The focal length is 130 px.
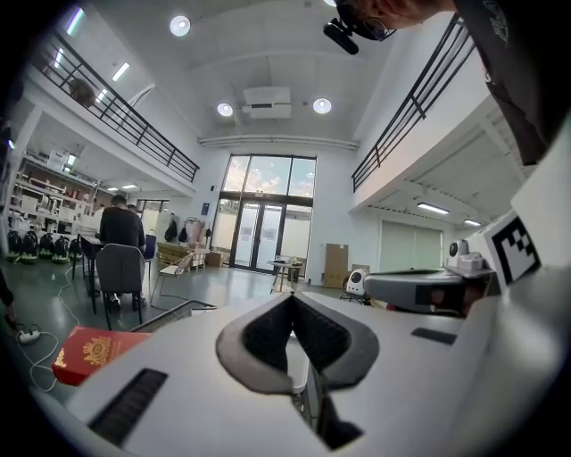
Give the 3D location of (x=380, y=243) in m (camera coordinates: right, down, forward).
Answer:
(2.992, 0.506, 3.782)

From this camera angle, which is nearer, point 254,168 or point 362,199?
point 362,199

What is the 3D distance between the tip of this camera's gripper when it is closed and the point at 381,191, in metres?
3.29

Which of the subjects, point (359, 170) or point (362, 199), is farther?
point (359, 170)

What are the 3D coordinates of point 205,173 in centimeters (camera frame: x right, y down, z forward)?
(-304.9, -202.9, 442.6)

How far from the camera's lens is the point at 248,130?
4.32 meters

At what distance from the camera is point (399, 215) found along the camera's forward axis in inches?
152.62

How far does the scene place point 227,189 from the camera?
462.1 centimetres

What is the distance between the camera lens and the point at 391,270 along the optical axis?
12.043ft

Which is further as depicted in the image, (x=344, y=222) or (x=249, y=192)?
(x=249, y=192)

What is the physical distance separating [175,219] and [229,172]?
2621 millimetres

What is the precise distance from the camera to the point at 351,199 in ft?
13.22

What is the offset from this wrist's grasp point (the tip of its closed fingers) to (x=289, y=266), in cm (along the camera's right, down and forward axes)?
(3.4, 54.5, 190.2)

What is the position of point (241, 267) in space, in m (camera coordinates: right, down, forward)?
(-1.487, 1.310, 4.189)

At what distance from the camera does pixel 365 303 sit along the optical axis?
67.61 inches

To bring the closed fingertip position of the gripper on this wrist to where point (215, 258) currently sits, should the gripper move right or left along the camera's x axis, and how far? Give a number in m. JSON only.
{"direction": "left", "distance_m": 2.280}

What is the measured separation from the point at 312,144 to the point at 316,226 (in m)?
2.84

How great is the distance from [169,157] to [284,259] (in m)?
4.53

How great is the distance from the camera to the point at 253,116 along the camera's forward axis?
3.65 metres

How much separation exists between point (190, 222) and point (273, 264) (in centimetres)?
352.1

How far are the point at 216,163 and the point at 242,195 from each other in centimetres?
169.6

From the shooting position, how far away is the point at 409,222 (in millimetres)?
3807

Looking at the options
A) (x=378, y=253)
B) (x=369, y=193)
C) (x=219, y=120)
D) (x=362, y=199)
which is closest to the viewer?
(x=369, y=193)

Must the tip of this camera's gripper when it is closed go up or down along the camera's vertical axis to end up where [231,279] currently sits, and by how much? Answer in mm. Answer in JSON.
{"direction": "down", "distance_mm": 1203}

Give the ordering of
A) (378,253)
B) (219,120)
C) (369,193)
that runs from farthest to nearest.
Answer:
(219,120)
(378,253)
(369,193)

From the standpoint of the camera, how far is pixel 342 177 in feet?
13.89

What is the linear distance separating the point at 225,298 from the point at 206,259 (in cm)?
248.1
